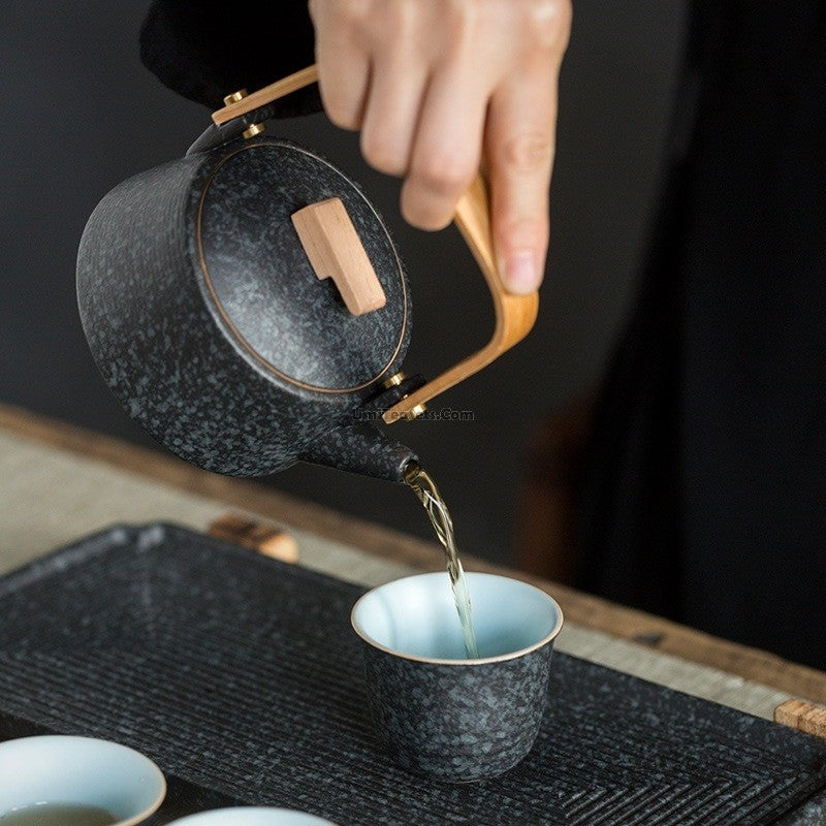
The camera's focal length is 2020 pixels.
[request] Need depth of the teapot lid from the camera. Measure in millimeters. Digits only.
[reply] 592
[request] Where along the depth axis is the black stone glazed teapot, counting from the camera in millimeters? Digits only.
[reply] 588
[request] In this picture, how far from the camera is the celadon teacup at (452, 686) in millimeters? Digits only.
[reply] 611
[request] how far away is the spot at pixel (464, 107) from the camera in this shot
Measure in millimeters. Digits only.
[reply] 546
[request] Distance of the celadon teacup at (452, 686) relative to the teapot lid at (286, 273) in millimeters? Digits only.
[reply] 135
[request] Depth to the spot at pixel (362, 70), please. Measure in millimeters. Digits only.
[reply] 559
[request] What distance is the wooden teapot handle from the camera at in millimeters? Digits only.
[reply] 568
